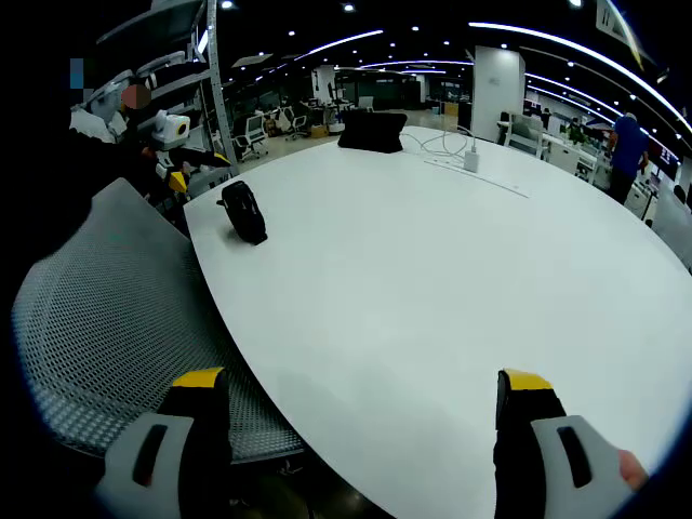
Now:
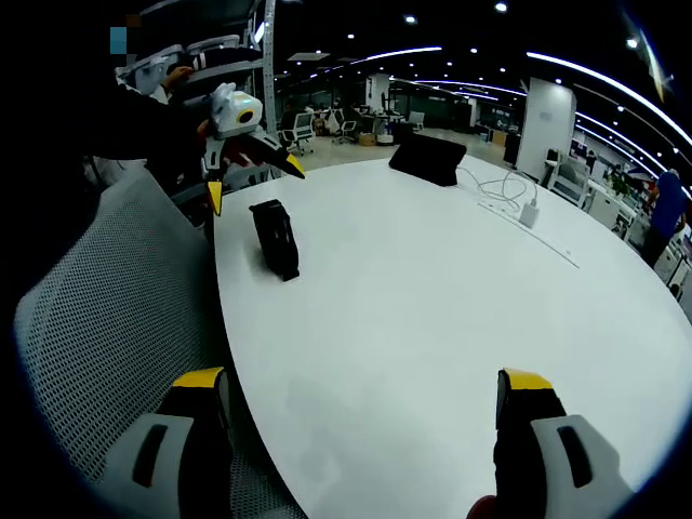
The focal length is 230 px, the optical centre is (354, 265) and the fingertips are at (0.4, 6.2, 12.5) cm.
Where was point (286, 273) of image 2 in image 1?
[256, 238]
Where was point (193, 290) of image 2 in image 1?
[181, 282]
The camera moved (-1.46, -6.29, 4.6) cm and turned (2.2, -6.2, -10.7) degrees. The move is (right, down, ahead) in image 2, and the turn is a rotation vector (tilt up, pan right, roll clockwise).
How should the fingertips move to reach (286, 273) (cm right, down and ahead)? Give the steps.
In image 1: (256, 238)
Lens distortion: too large to triangulate
Depth by eye ≈ 30.0 cm
Right of the camera ≈ -9.1 cm
Down from the camera ≈ 1.0 cm
Offset = (right, down, depth) - fingertips = (-9.1, 1.0, 30.0) - (0.4, 6.2, 12.5) = (-9.5, -5.2, 17.5) cm
Is that point where the fingertips would close? no
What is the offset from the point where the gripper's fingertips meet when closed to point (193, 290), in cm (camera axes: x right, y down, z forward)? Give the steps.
In image 1: (181, 282)
Lens distortion: too large to triangulate
Depth by eye ≈ 25.6 cm
Right of the camera ≈ -22.0 cm
Down from the camera ≈ 3.4 cm
Offset = (right, down, depth) - fingertips = (-22.0, 3.4, 25.6) - (0.4, 6.2, 12.5) = (-22.4, -2.8, 13.1) cm
Is that point where the fingertips would close? no
